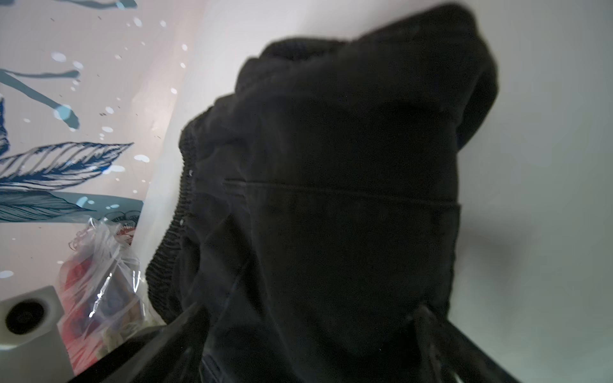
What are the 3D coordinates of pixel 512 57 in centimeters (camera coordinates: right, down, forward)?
(10.1, -6.0, 10.6)

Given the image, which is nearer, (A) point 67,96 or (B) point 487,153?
(B) point 487,153

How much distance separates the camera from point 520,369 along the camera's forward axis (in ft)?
0.32

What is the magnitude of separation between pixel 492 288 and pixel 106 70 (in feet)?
1.84

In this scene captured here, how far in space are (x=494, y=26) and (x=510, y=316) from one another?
13.5 centimetres

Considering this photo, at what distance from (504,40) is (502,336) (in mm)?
136

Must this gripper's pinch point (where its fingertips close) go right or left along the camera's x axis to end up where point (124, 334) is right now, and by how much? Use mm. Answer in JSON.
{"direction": "left", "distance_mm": 283}

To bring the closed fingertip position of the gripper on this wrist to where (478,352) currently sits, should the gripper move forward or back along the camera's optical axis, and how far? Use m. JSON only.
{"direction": "back", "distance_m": 0.029}

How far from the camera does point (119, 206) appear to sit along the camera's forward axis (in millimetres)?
521

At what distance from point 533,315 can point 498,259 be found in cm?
2.4

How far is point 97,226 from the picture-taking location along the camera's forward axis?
48.1 cm

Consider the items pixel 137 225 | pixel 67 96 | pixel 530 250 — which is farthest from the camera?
pixel 137 225

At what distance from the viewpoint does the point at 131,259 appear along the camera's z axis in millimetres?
407

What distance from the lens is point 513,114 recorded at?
0.10 metres

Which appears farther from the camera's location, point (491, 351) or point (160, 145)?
point (160, 145)

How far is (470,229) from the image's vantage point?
0.11m

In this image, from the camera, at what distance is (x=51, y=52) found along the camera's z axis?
32.7cm

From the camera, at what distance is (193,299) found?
144 mm

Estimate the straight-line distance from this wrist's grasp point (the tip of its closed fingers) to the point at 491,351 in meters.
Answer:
0.09

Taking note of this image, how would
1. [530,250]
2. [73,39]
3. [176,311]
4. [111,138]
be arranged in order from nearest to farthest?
[530,250] → [176,311] → [73,39] → [111,138]

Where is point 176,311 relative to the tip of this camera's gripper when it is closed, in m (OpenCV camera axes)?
(-0.116, 0.049, 0.093)

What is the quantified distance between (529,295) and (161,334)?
153 millimetres

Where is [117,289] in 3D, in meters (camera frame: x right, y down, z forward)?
(-0.333, 0.163, 0.377)

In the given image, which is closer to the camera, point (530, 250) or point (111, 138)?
point (530, 250)

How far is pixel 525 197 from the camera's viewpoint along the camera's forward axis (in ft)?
0.33

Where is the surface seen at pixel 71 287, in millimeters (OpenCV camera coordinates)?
(-495, 193, 451)

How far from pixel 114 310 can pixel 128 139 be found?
303 mm
